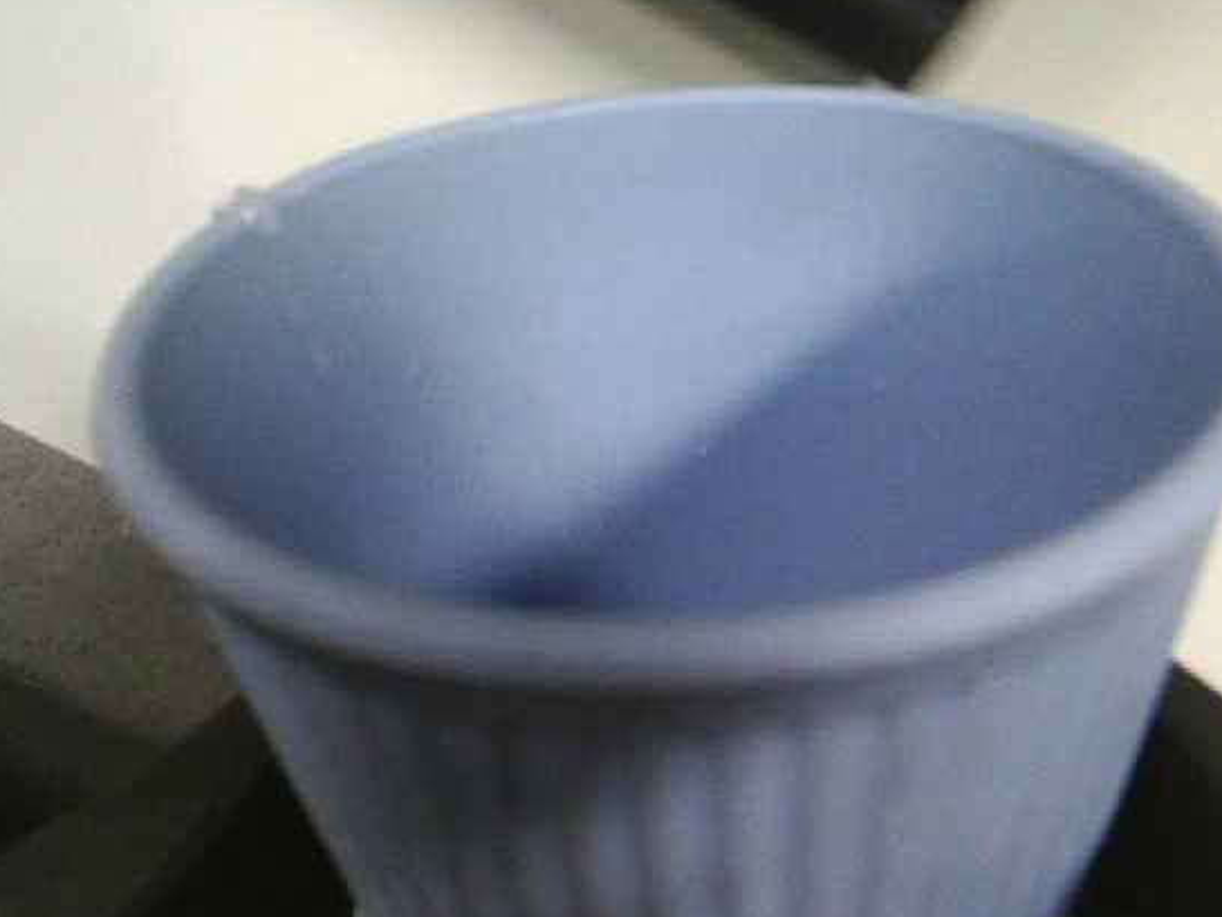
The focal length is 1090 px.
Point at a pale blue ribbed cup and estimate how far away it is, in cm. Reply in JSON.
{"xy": [684, 494], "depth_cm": 13.5}
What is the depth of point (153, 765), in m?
0.081
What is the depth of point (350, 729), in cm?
6.1
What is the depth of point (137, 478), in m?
0.063
